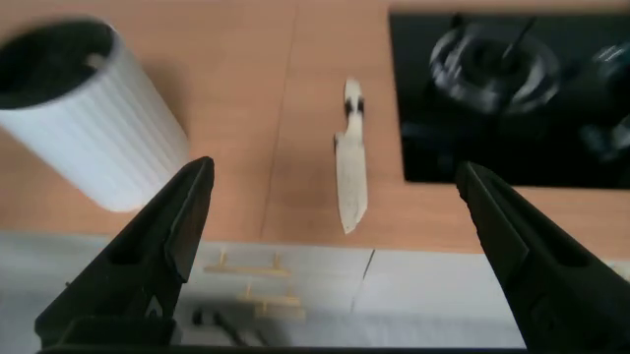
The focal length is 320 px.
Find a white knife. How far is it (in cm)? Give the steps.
Location: (348, 141)
Opposite edges: (336, 156), (365, 155)
Span in the image = √((365 − 336)² + (156 − 155)²) = 29 px
Physical span ≈ 4.1 cm
Depth = focal length × physical span / span in the image = 320 × 4.1 / 29 = 45.2 cm
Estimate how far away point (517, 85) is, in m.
0.527
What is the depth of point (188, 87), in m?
0.569
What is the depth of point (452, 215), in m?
0.432
